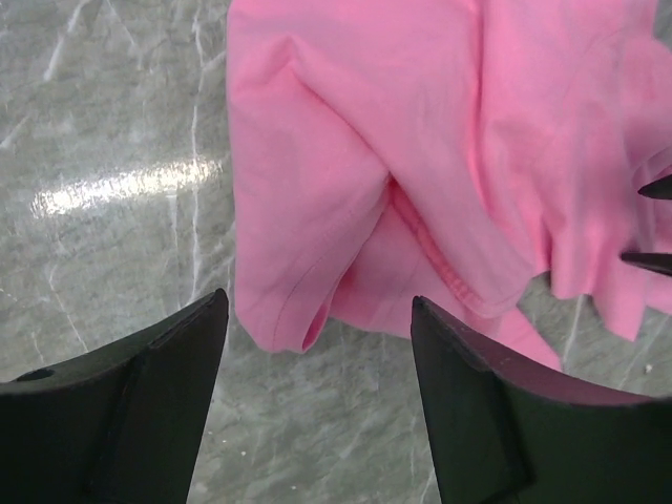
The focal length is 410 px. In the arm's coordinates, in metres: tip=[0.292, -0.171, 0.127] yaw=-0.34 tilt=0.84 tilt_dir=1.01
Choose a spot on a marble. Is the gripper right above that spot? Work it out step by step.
Marble: pixel (118, 219)
Going straight down, the gripper lands at: (295, 281)
Offset right in the picture ≈ -0.097 m
Offset up in the picture ≈ 0.030 m
Picture right, in the arm's axes = (cos(yaw), sin(yaw)) = (cos(-0.34), sin(-0.34)) = (0.943, -0.333)
Picture up, in the arm's axes = (-sin(yaw), cos(yaw)) = (0.333, 0.943)
Move = offset right × picture right + offset up × picture up = -0.097 × (0.943, -0.333) + 0.030 × (0.333, 0.943) = (-0.081, 0.061) m
New position = tip + move = (0.292, -0.171) + (-0.081, 0.061) = (0.211, -0.110) m
Distance to move = √((-0.081)² + 0.061²) = 0.101 m
Lined up (within 0.02 m)? 0.101 ≥ 0.02, so no
